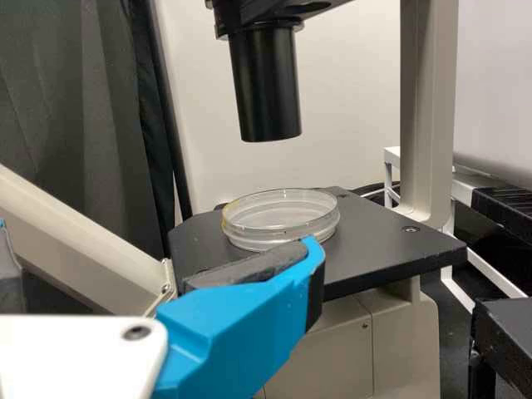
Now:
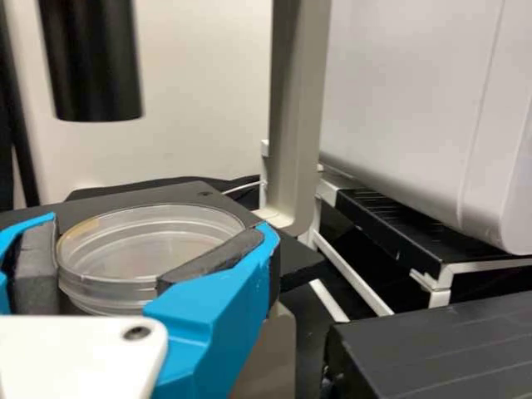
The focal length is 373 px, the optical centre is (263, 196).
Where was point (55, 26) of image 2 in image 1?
[243, 74]
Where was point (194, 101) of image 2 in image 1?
[317, 117]
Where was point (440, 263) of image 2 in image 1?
out of view
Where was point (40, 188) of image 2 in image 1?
[192, 205]
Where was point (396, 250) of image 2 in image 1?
out of view
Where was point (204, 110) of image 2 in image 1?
[326, 125]
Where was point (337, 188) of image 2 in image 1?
[472, 187]
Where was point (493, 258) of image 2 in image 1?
out of view
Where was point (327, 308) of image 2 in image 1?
[466, 308]
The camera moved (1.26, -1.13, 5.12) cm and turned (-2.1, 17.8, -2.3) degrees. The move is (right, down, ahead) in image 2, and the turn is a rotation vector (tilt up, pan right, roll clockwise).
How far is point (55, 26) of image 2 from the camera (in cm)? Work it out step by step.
In image 1: (243, 74)
Lens distortion: small
Corrected for the turn = (243, 74) rotated by (2.1, -17.8, 2.3) degrees = (126, 47)
Parallax in x = 126 - 55 = 71 px
Pixels from centre = 126 - 263 = -137 px
Depth = (focal length * move right - pixels from centre * move ahead) / parallax = (373 * 1.26 - (-137) * 5.12) / 71 = (469.98 - (-701.44)) / 71 = 1171.42 / 71 = 16.5 cm
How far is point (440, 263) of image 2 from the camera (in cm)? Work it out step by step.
In image 1: out of view, so can't triangulate
Estimated depth ~ 26.3 cm
